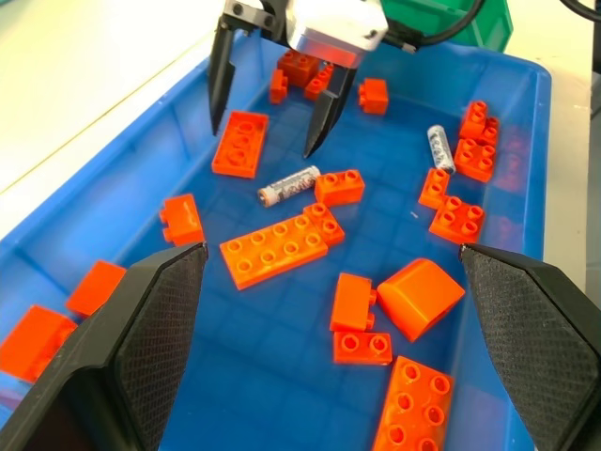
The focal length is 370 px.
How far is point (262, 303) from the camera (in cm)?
21.3
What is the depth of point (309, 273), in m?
0.225
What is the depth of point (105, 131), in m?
0.277
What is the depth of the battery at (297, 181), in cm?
26.2
